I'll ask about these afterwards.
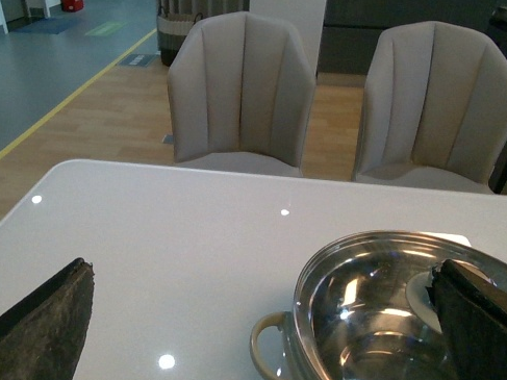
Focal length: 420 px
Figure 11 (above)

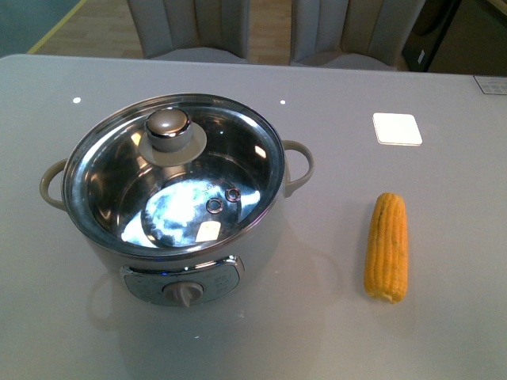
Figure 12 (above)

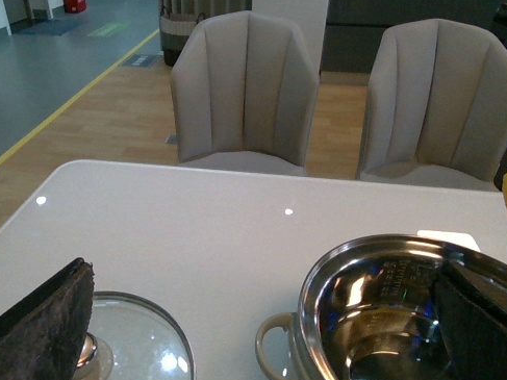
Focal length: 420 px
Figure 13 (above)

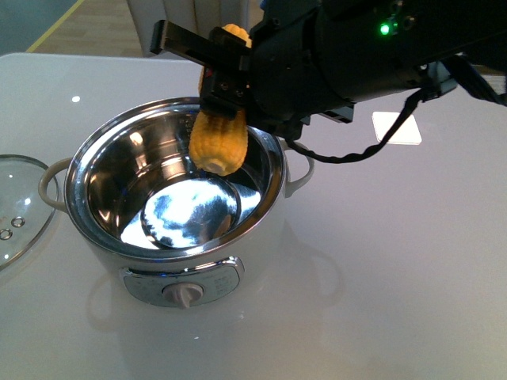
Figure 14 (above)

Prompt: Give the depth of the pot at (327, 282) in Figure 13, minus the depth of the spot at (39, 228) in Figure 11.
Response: -25.6 cm

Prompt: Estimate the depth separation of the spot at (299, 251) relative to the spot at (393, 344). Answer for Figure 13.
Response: 20.2 cm

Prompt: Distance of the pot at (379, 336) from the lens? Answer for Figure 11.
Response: 45.4 cm

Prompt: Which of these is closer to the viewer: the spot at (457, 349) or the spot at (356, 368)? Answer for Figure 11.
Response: the spot at (457, 349)

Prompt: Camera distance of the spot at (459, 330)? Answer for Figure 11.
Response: 9.4 cm

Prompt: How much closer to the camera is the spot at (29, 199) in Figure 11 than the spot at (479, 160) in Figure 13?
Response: 73.7 cm

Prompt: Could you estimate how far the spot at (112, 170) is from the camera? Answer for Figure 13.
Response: 83.0 cm

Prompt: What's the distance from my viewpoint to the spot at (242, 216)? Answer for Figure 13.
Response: 72.2 cm

